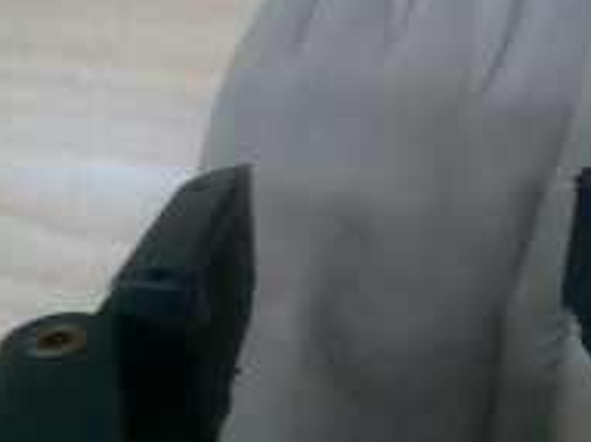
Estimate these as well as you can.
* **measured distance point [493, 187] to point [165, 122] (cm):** 8.2
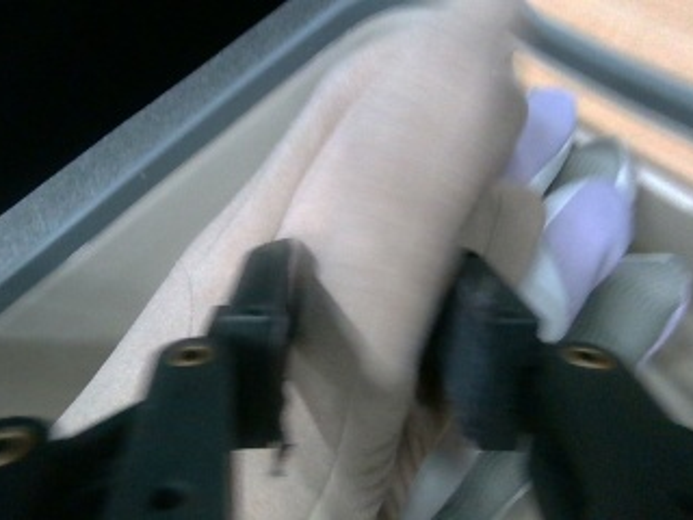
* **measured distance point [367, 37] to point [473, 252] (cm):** 12.2
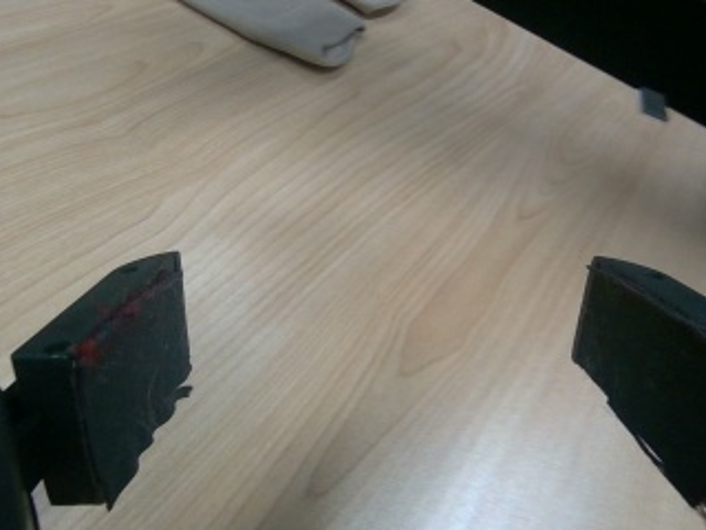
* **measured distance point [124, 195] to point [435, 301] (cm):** 14.9
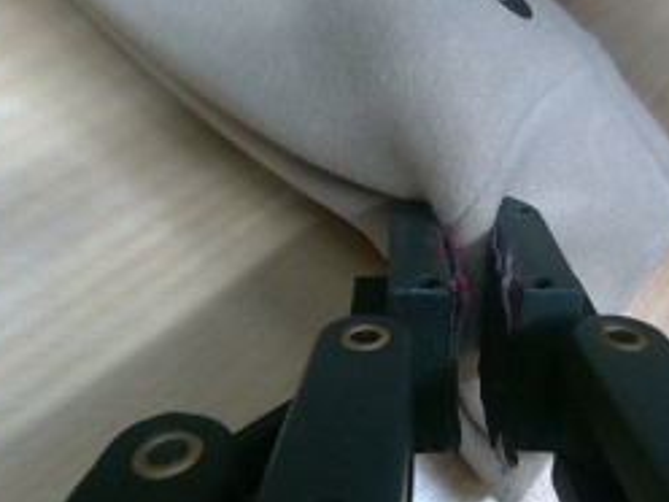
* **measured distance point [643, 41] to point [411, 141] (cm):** 13.5
